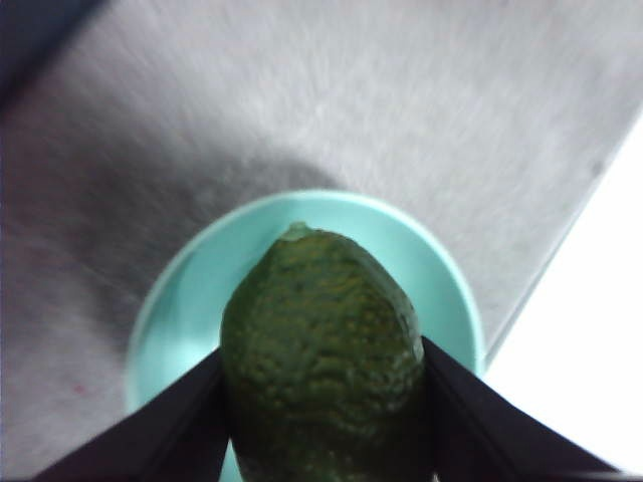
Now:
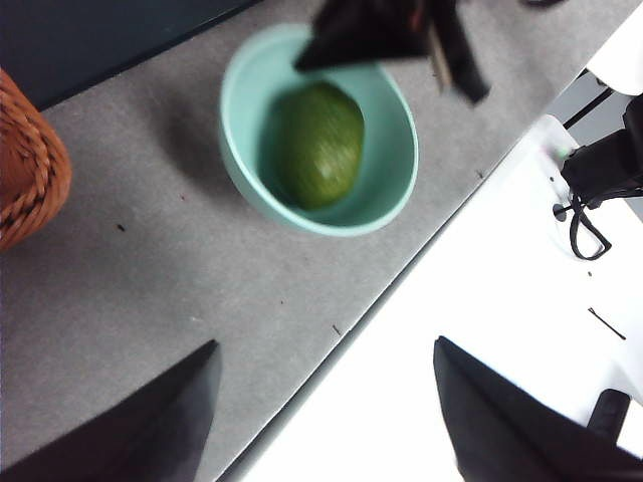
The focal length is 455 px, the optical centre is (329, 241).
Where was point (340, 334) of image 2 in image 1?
out of view
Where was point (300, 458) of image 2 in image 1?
out of view
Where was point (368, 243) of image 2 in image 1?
hidden
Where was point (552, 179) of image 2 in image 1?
out of view
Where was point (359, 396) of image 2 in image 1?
out of view
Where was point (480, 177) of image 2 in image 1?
[596, 171]
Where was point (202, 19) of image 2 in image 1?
[49, 28]
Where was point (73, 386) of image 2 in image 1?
out of view
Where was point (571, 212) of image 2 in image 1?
out of view
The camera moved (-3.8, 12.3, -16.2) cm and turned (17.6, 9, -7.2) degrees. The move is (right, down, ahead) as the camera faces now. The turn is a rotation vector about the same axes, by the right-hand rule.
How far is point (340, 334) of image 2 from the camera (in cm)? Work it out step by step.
Same point in image 1: out of view, so can't triangulate
Depth by eye: about 32.9 cm
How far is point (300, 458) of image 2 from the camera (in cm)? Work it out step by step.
Same point in image 1: out of view, so can't triangulate
Depth by eye: about 29.4 cm
